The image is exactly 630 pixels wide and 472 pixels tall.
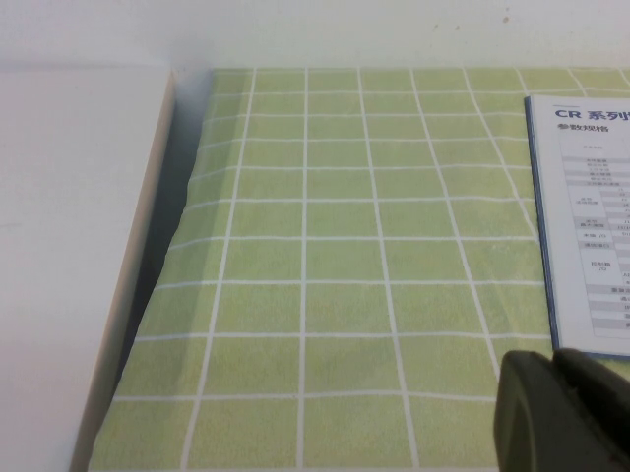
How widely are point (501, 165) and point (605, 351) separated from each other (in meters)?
0.18

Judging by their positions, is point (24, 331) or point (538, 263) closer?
point (24, 331)

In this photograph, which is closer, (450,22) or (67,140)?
(67,140)

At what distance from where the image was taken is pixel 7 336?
12.56 inches

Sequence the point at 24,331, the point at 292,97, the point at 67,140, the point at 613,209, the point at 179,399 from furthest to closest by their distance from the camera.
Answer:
the point at 292,97, the point at 67,140, the point at 613,209, the point at 24,331, the point at 179,399

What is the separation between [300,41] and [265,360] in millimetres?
362

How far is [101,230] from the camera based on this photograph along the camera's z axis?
0.39 metres

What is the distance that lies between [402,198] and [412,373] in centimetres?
15.2

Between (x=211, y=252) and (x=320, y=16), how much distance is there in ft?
0.94

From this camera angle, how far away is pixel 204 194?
420 millimetres

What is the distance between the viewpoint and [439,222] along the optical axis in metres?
0.39

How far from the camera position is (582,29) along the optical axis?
55.5 centimetres

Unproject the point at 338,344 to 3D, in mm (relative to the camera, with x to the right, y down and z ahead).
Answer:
(11, 56, 309)

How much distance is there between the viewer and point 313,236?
1.247 feet

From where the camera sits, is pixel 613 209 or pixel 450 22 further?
pixel 450 22

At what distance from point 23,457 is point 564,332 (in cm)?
27.0

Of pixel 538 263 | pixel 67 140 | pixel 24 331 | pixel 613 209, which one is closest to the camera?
pixel 24 331

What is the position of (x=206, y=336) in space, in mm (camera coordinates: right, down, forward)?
(-59, 53, 314)

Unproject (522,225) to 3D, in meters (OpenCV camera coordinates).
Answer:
(0.134, -0.008, 0.387)

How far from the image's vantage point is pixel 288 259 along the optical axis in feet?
1.19

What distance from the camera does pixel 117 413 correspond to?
27.8cm

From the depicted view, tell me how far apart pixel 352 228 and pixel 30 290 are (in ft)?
0.65

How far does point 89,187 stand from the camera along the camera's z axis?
42.8 centimetres
